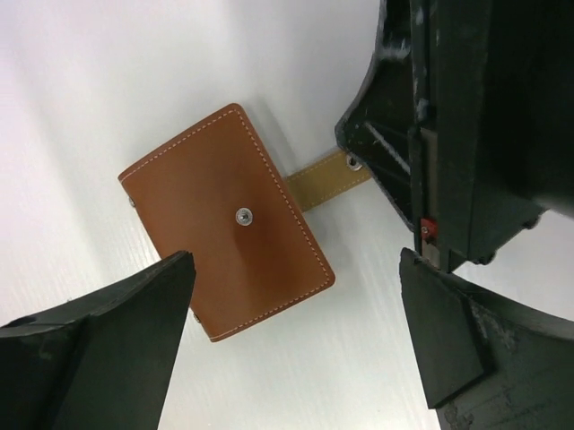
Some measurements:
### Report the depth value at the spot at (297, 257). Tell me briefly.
18 centimetres, roughly.

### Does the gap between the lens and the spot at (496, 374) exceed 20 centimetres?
nope

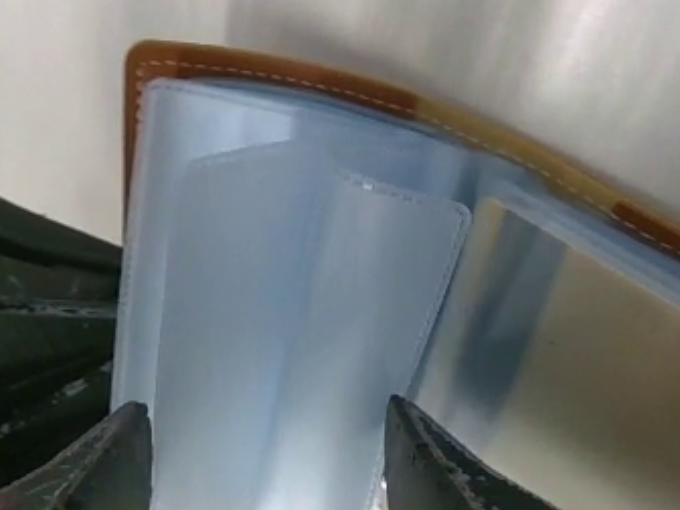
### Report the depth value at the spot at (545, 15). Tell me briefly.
14 centimetres, roughly.

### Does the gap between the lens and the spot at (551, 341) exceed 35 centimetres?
nope

